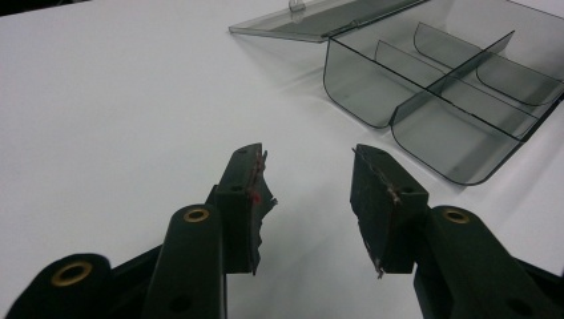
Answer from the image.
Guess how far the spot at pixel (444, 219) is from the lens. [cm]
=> About 6.8 centimeters.
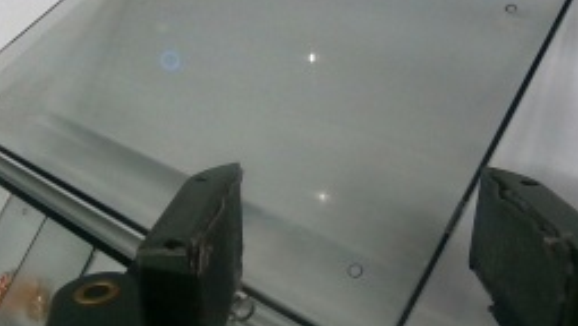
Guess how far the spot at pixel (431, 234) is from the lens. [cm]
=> About 13.2 centimeters.
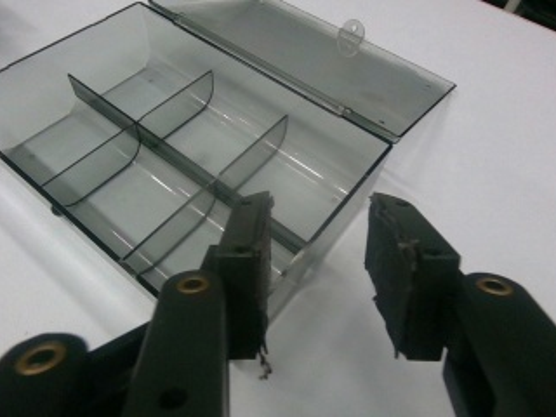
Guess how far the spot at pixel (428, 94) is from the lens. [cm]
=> About 26.8 centimeters.
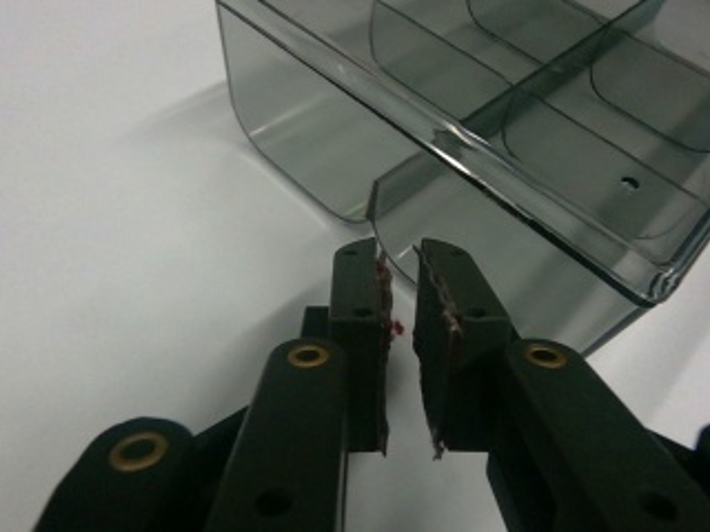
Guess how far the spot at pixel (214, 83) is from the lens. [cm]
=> About 17.1 centimeters.
